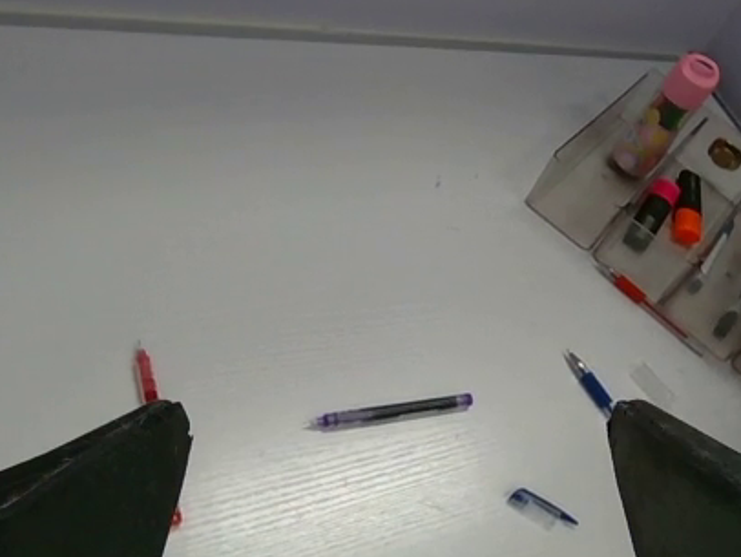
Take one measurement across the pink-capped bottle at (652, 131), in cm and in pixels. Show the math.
Actual size ~ 13.1 cm
Edges: (621, 172), (709, 58)
Size in the image = sqrt((709 - 621)**2 + (172 - 58)**2) = 144 px
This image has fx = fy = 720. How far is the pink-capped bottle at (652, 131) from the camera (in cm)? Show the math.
Depth = focal length * actual size / size in the image = 720 * 13.1 / 144 = 65.5 cm
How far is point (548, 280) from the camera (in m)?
0.61
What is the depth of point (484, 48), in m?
0.81
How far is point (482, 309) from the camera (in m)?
0.57
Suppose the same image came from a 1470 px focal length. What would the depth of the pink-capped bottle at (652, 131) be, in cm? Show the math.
Depth = focal length * actual size / size in the image = 1470 * 13.1 / 144 = 133.7 cm
